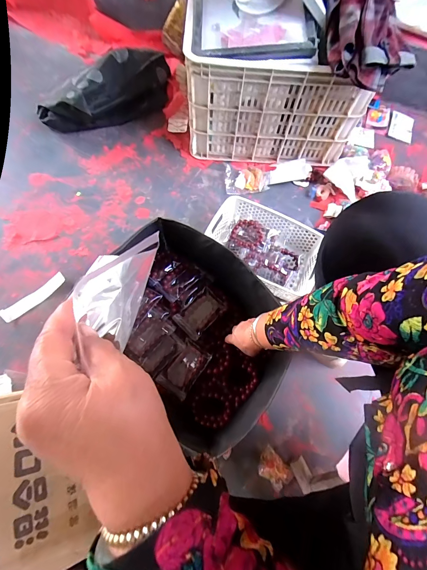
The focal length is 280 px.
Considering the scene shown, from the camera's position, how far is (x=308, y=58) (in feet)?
2.149

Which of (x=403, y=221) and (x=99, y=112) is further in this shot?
(x=99, y=112)

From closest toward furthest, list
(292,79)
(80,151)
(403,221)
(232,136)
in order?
(403,221), (292,79), (232,136), (80,151)

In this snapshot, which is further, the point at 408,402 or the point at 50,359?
the point at 408,402

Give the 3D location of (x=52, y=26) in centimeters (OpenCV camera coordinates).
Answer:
(-72.7, -116.6, 126.5)

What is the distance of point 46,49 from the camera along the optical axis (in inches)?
45.53

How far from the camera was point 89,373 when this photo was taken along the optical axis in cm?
15.6

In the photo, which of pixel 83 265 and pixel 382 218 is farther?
pixel 83 265

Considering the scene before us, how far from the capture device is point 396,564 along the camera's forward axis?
0.539 feet

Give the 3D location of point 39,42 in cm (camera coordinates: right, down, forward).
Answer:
(-72.6, -101.1, 116.7)

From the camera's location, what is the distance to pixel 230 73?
0.672 meters

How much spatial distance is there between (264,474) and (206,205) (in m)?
0.723

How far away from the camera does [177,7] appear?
999mm

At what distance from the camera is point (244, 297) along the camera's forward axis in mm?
711

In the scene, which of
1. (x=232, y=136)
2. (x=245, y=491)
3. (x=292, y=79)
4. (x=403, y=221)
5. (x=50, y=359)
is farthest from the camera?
(x=232, y=136)

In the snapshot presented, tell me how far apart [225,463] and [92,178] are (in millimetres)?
886

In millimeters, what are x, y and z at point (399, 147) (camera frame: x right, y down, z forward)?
(666, -492, 1001)

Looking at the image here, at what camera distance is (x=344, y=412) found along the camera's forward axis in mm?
673

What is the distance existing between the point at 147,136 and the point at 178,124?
11.6 centimetres

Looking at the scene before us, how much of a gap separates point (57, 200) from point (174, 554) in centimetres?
95.1

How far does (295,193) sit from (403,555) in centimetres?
87.8

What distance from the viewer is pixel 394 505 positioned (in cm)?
18.6

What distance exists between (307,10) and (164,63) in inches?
21.32
